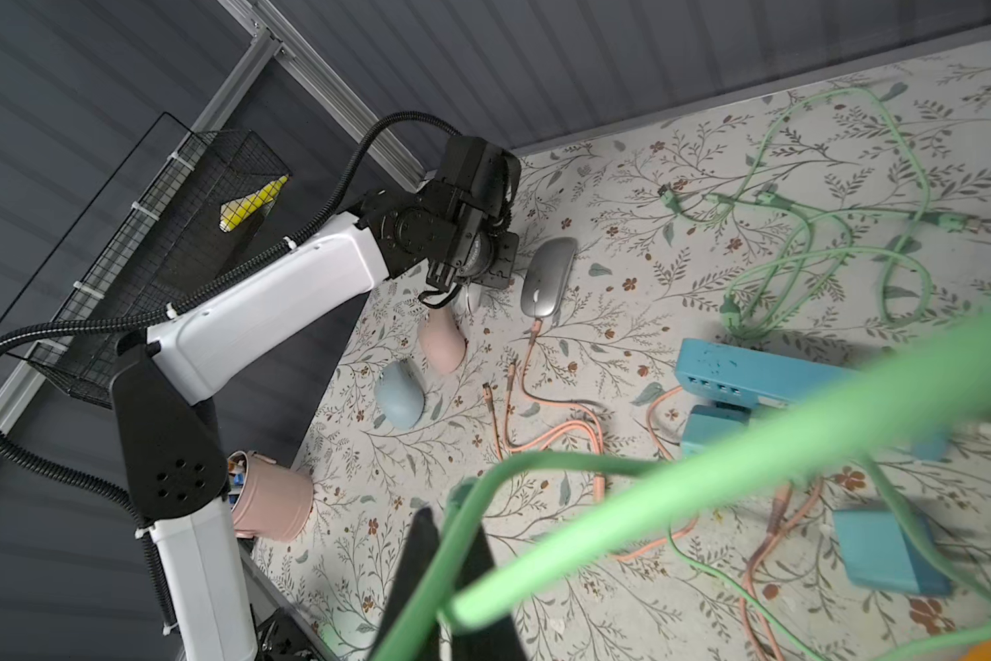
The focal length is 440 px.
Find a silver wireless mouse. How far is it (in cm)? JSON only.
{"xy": [553, 258], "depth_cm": 58.0}
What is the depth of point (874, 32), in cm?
45.7
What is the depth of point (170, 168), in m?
0.67
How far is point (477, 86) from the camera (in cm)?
72.0
